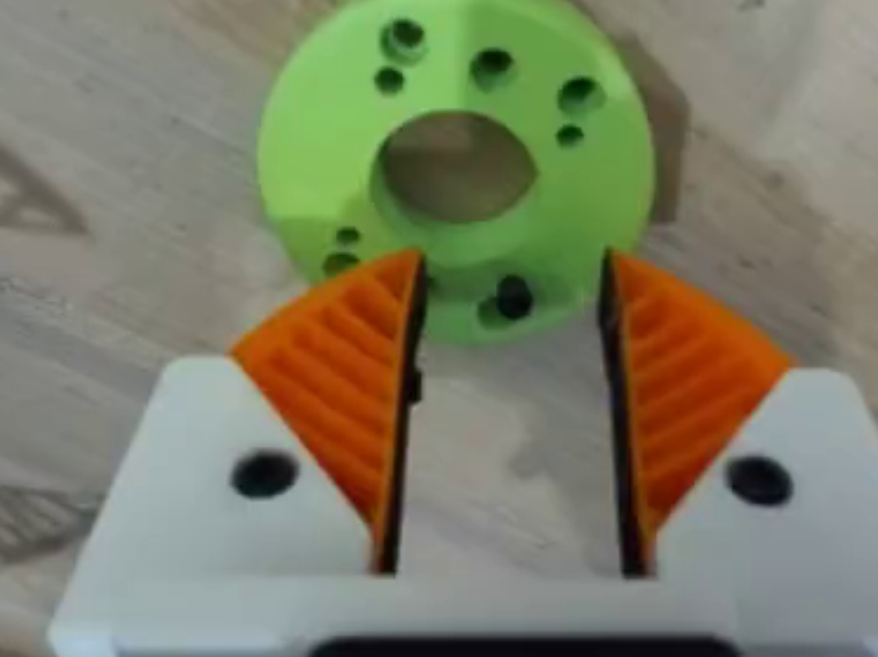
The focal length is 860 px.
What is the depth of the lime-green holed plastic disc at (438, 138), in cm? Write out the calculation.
Real size ~ 8.9 cm
Edges: (285, 65), (637, 235)
Size in pixels = sqrt((637 - 285)**2 + (235 - 65)**2) = 391 px
Depth = focal length * real size / size in pixels = 860 * 8.9 / 391 = 19.6 cm
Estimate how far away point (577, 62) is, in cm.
19.5
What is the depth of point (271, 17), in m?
0.192
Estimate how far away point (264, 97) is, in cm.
20.2
